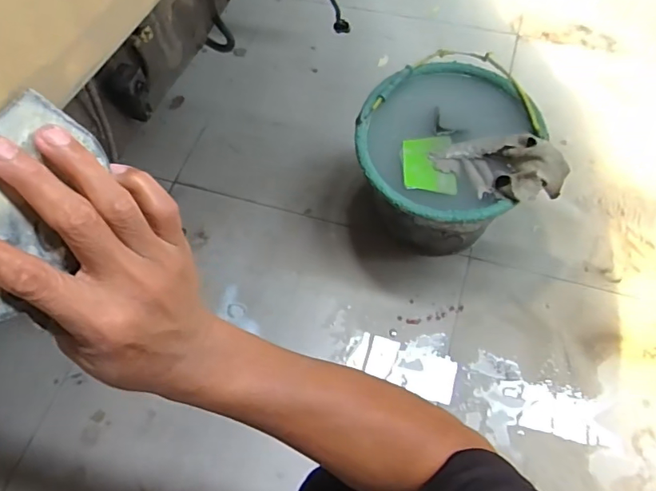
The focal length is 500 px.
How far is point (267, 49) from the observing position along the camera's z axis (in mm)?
1209

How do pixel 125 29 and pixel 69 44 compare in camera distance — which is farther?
pixel 125 29

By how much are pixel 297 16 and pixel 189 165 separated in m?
0.509

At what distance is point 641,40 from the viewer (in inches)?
49.10

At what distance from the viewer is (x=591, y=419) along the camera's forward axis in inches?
29.85

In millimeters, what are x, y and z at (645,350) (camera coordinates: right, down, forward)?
(518, 171, 820)

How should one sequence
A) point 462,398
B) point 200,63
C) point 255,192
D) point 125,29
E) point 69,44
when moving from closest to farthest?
point 69,44 < point 125,29 < point 462,398 < point 255,192 < point 200,63

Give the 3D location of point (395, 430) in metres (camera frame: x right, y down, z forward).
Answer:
(0.047, 0.129, 0.349)

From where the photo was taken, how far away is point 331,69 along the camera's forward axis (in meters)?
1.172

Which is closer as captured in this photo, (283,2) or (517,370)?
(517,370)

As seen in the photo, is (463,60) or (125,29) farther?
(463,60)

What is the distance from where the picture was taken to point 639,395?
766mm

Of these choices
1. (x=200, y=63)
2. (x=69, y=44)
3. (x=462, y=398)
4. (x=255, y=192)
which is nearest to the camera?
(x=69, y=44)

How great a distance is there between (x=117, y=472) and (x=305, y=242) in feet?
1.592

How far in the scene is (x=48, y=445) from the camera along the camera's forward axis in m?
0.789

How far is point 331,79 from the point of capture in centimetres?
115.6

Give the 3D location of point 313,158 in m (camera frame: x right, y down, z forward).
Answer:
(-0.030, -0.181, 1.042)

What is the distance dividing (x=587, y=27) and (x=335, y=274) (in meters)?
0.916

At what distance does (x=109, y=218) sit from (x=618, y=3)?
4.875 ft

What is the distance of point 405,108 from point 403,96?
0.025m

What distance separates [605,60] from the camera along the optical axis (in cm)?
103.6

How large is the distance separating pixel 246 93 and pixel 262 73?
6.9 centimetres

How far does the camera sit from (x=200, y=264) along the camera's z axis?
924 millimetres
